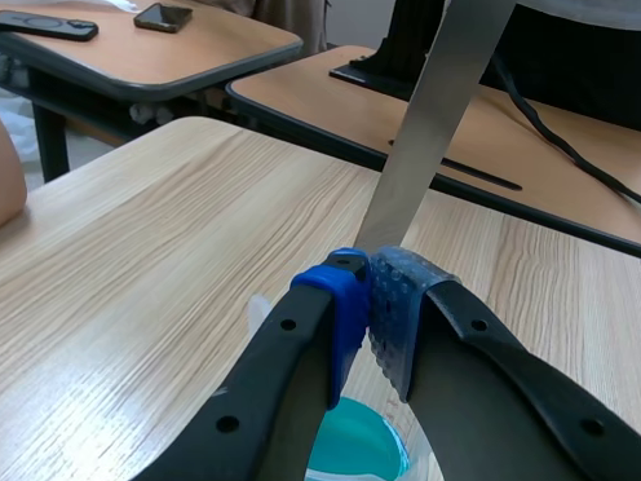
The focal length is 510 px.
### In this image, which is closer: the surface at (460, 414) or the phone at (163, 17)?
surface at (460, 414)

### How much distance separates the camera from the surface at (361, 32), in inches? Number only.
96.9

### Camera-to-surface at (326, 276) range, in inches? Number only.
4.2

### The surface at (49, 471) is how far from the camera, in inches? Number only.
10.2

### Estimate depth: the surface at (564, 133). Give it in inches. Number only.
32.1

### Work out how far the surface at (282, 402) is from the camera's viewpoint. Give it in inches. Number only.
2.8

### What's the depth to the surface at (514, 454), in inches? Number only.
2.8

